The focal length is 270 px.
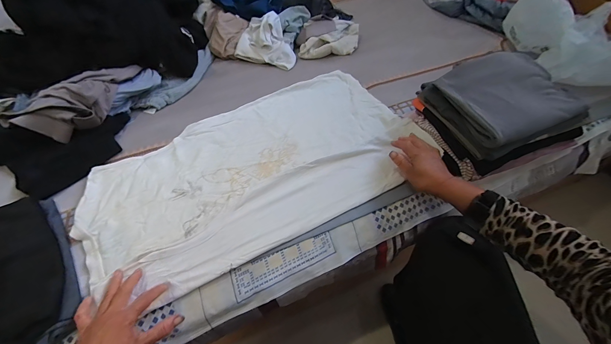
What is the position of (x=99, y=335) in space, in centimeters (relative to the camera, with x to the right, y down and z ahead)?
(-27.9, 22.1, 36.7)

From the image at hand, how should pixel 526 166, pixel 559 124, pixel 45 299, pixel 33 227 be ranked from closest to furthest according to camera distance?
pixel 45 299, pixel 33 227, pixel 559 124, pixel 526 166

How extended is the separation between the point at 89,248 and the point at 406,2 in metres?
1.155

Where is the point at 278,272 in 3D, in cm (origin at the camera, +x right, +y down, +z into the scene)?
(-5.0, 18.7, 50.4)

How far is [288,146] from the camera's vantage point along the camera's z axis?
0.634 meters

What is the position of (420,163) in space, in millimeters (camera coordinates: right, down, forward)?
(213, -15, 501)

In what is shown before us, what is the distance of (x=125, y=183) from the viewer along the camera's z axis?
22.45 inches

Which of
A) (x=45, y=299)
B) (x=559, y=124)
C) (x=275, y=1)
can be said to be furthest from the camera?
(x=275, y=1)

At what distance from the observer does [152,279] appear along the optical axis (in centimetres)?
46.8

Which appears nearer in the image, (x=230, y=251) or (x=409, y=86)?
(x=230, y=251)

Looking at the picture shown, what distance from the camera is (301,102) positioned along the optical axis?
0.723 meters

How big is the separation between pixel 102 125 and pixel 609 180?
1.793m

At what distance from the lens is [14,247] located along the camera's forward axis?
18.42 inches

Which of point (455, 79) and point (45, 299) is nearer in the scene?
point (45, 299)

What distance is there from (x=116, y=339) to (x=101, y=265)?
164 millimetres

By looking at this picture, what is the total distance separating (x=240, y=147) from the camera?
639 mm

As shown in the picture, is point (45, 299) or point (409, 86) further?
point (409, 86)

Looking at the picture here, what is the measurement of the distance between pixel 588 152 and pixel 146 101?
3.804ft

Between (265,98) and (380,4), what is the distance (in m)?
0.607

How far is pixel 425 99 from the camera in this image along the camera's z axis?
23.94 inches

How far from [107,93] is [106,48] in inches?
4.60

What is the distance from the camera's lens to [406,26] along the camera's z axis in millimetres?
990

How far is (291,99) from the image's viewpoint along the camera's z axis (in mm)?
731
